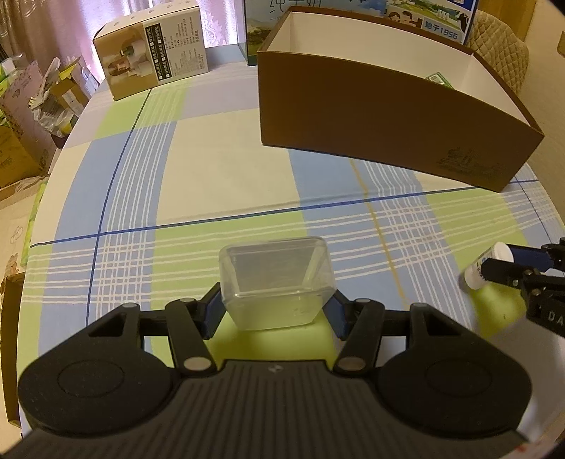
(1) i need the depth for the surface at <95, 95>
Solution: 40.2 cm
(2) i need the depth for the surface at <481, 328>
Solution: 18.6 cm
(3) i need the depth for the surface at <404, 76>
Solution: 19.0 cm
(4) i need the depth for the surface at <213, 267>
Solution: 22.8 cm
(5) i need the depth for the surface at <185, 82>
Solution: 39.7 cm
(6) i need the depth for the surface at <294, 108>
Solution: 25.1 cm
